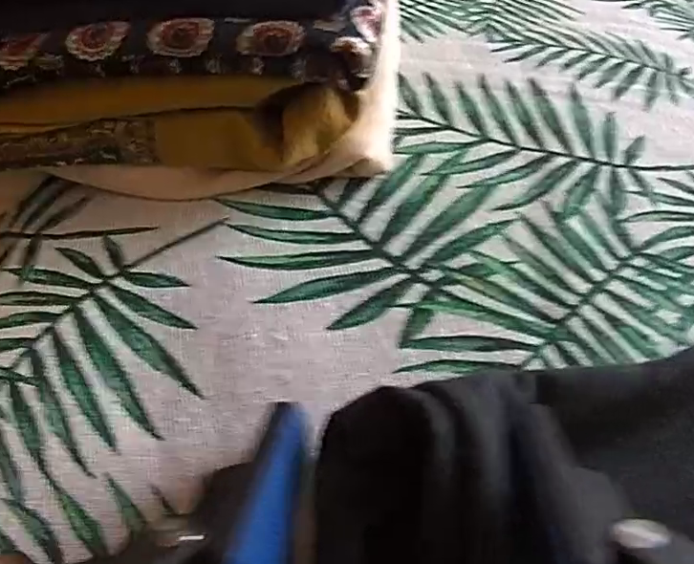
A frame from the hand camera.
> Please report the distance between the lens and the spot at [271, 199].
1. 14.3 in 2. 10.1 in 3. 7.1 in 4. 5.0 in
3
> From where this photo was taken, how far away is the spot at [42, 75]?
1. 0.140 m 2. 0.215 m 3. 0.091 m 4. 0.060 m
1
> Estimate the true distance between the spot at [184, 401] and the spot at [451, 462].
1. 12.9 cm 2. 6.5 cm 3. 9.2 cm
2
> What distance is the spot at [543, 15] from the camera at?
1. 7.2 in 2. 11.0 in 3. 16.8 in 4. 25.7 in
2
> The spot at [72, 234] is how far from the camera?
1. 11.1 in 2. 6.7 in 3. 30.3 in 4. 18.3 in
2
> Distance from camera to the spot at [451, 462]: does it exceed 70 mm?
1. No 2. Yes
2
